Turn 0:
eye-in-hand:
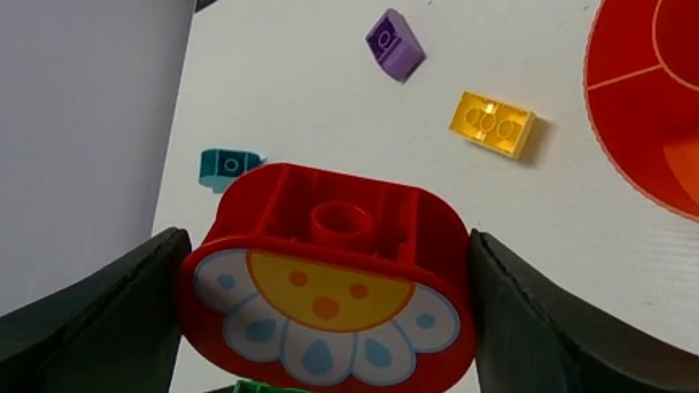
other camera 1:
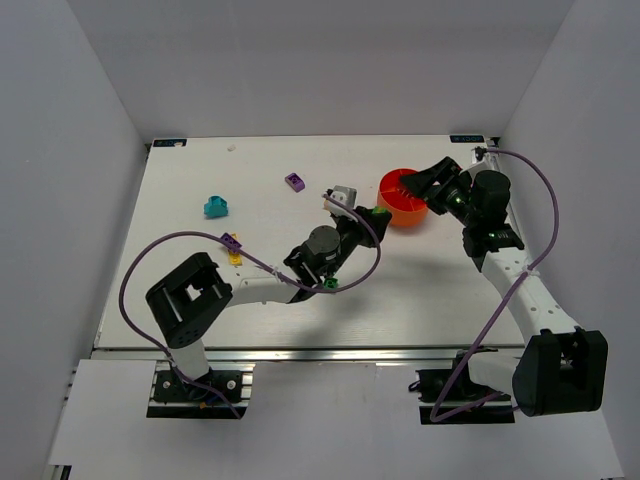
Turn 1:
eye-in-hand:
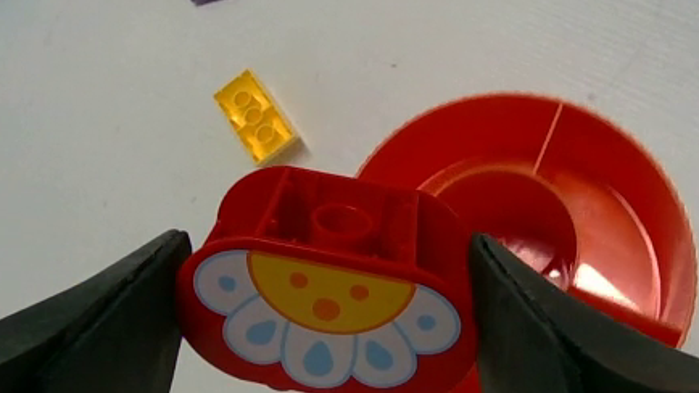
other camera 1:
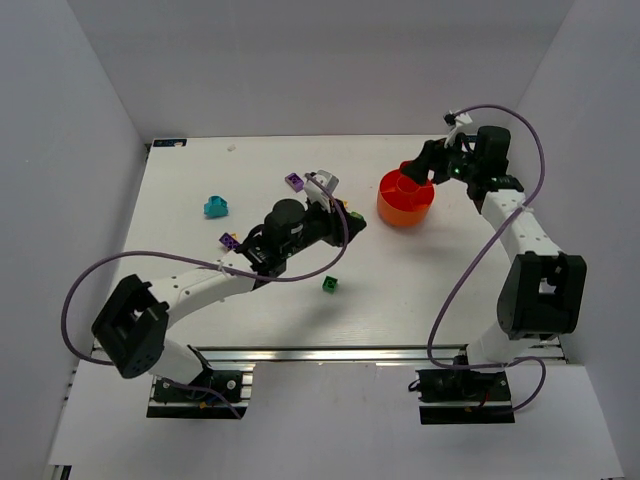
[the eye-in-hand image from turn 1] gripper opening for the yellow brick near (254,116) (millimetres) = 33
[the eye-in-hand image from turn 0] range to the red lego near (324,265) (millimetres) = 120
